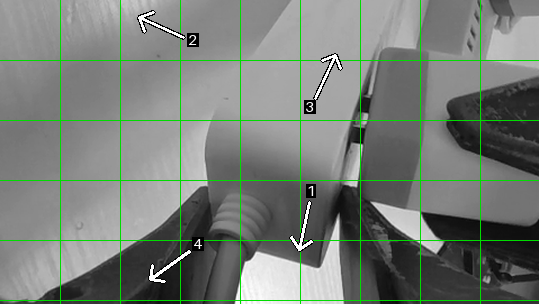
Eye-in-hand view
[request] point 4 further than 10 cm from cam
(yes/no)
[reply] No.
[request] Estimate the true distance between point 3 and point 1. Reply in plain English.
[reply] approx 5.3 cm
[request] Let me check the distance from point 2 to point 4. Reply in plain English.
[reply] Around 10.3 cm.
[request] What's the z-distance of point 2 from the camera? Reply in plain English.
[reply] About 15.7 cm from the camera.
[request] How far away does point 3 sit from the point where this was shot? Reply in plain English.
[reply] It's 13.1 cm away.
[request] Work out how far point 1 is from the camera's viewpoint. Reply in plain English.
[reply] Estimated at 12.6 cm.
